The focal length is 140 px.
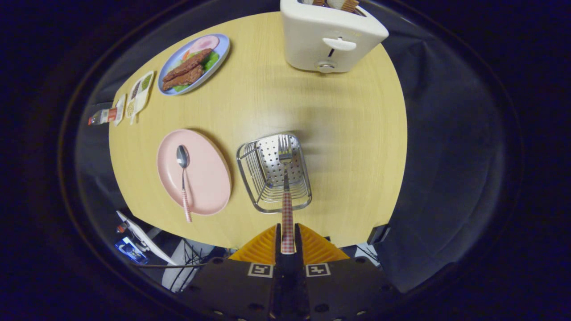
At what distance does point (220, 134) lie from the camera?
0.244 m

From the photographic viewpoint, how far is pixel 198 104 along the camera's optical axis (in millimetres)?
226

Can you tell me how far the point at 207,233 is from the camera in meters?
0.315

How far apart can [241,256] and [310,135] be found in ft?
0.750

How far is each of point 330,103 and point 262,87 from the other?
130 millimetres

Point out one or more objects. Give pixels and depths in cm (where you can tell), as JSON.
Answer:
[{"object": "wire cutlery holder", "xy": [273, 171]}, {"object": "small divided dish", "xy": [139, 93]}, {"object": "wooden table", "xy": [348, 133], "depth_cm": 25.0}, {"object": "pink plate", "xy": [196, 171], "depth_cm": 25.9}, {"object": "white toaster", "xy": [328, 38]}]

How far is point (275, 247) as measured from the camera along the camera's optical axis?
0.088 m

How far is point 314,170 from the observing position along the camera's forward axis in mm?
265

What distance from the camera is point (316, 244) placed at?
9.2cm

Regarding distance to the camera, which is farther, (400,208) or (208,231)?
(208,231)

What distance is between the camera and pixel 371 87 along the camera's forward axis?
0.733 feet

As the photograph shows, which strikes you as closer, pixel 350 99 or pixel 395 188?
pixel 350 99

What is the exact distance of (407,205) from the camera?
24.5cm

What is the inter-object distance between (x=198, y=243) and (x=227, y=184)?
2246 mm

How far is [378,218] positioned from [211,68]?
21.72 inches

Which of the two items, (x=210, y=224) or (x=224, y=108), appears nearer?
(x=224, y=108)

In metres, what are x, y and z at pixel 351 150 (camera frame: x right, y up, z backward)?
(0.119, 0.029, -0.258)

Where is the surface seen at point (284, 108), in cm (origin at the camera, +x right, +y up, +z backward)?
(-0.9, 11.1, -23.6)
